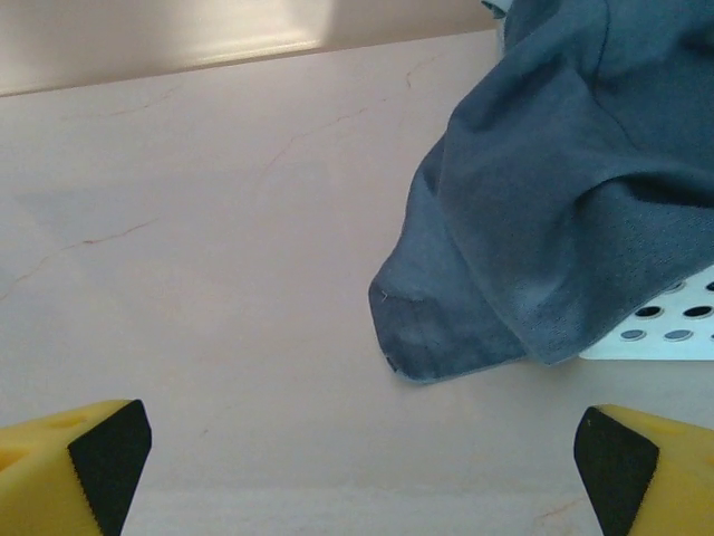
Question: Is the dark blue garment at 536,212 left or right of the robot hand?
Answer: right

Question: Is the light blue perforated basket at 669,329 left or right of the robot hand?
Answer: right

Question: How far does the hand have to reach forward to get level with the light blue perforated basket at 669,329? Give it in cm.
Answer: about 5.6cm

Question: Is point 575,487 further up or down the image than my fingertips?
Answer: down

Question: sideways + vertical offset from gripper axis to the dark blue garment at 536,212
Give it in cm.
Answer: 5.3cm to the right, 2.8cm up

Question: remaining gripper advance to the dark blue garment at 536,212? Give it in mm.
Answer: about 57mm

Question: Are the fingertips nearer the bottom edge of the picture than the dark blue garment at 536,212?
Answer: yes

